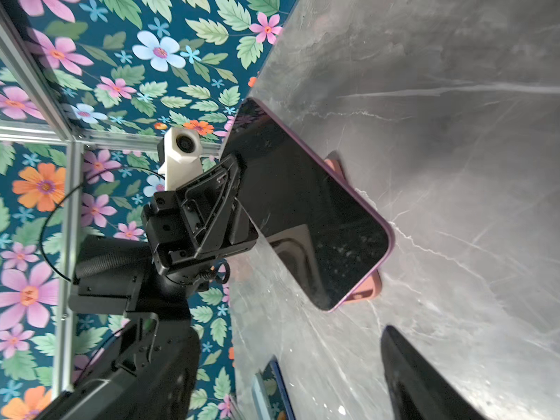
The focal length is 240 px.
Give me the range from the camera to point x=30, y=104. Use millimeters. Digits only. 546
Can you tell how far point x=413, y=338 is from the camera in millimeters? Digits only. 197
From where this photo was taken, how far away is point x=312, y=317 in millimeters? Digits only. 329
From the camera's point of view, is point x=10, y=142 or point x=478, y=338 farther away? point x=10, y=142
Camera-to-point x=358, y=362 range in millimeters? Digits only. 255
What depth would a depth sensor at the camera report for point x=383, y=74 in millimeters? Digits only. 211
